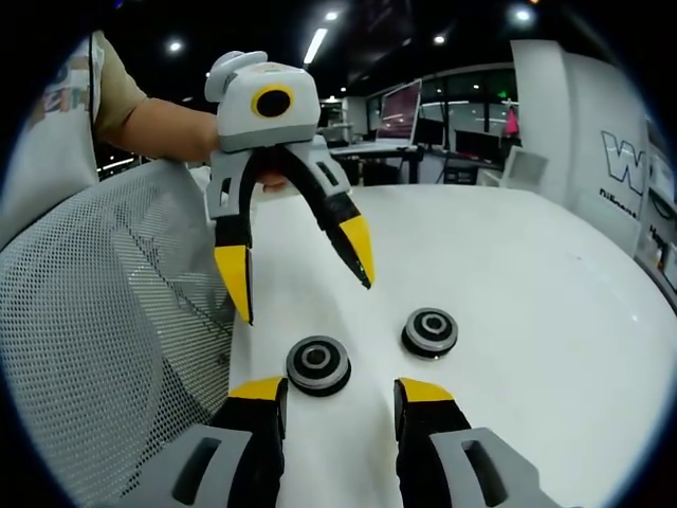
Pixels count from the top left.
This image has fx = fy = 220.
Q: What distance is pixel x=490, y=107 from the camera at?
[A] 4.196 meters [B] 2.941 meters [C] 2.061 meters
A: [C] 2.061 meters
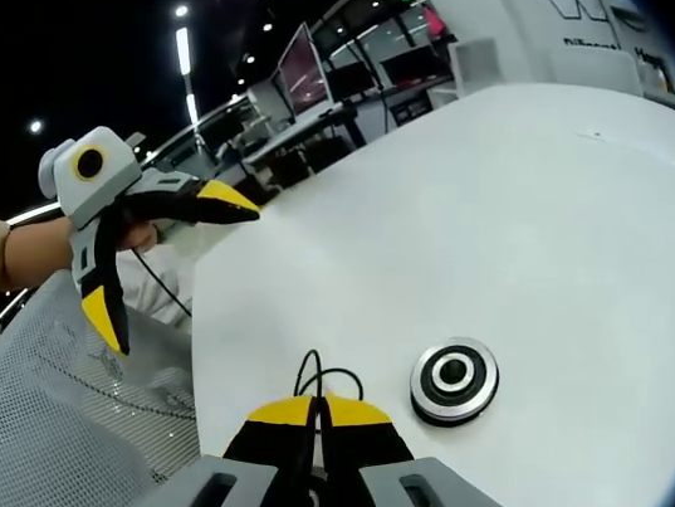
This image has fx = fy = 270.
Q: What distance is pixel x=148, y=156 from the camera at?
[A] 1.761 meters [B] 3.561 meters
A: [B] 3.561 meters
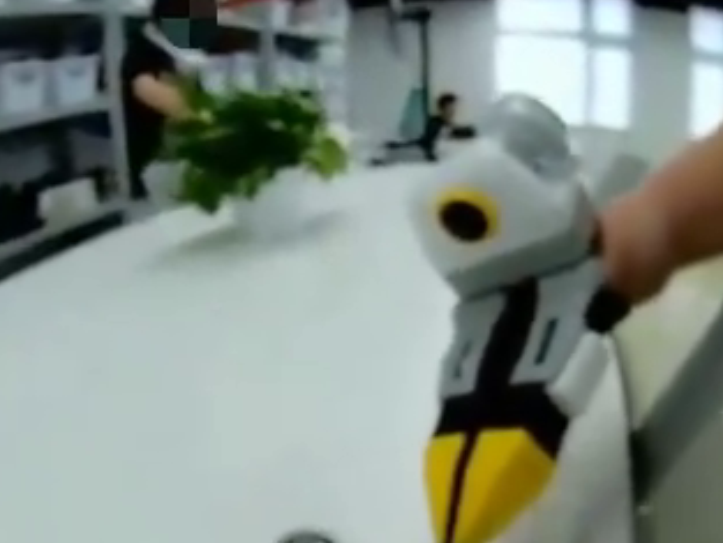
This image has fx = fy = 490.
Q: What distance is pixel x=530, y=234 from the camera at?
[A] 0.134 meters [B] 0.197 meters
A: [B] 0.197 meters
